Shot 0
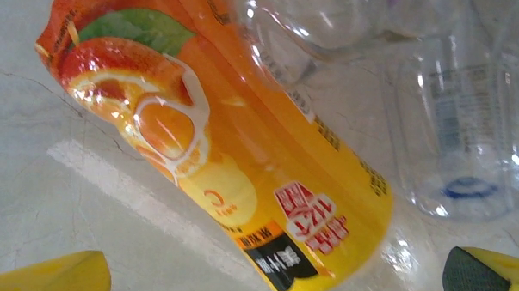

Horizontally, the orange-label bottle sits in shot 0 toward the left.
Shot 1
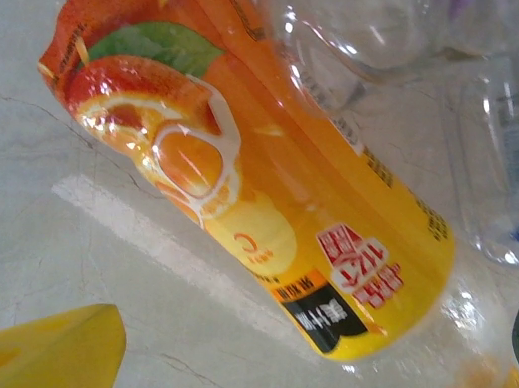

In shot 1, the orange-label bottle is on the left.
